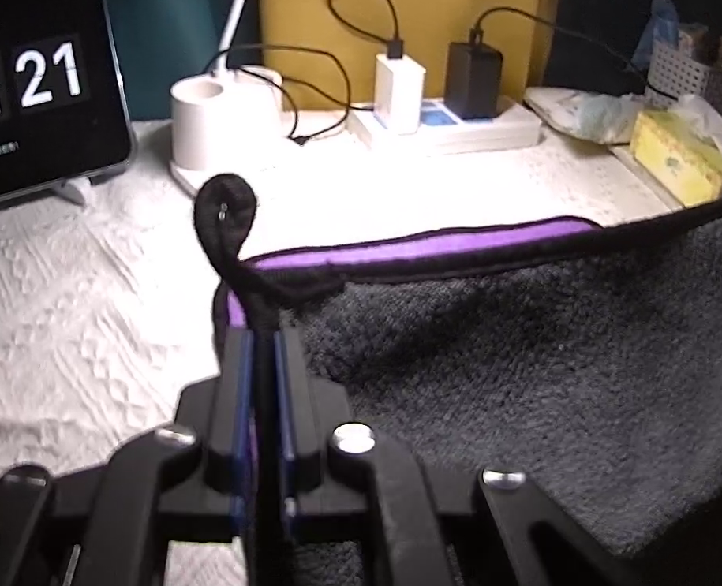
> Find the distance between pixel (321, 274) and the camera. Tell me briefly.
Maybe 5.6 inches.
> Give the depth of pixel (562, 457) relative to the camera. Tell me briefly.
Maybe 5.2 inches.
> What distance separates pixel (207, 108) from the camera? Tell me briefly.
12.6 inches.
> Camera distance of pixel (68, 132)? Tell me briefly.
Estimated at 12.2 inches.
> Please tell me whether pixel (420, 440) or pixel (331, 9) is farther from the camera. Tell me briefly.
It would be pixel (331, 9).
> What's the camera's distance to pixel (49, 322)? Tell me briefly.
Depth: 9.2 inches.
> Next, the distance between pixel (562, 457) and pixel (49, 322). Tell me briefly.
~10.2 inches
